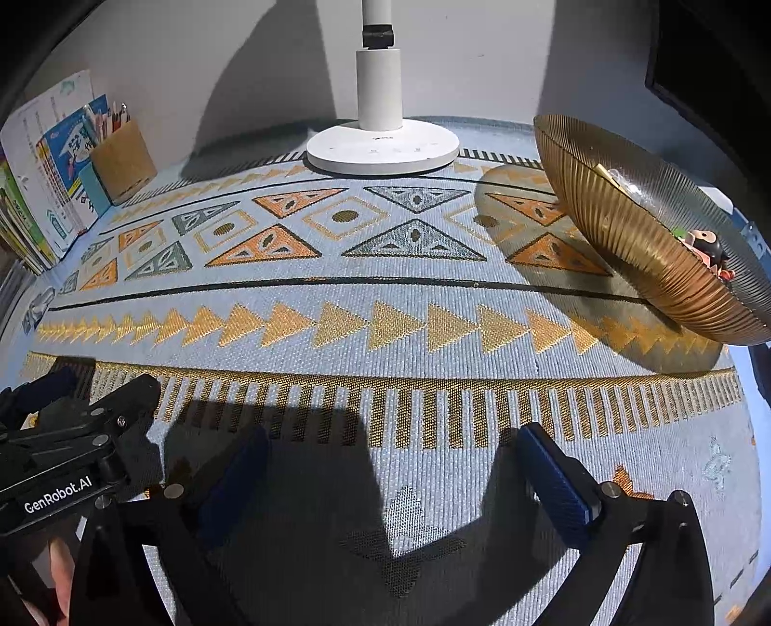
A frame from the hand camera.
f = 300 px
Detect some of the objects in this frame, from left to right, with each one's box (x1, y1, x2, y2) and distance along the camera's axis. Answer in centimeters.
patterned tablecloth: [23, 124, 760, 625], 13.7 cm
white lamp stand: [306, 0, 459, 176], 23.9 cm

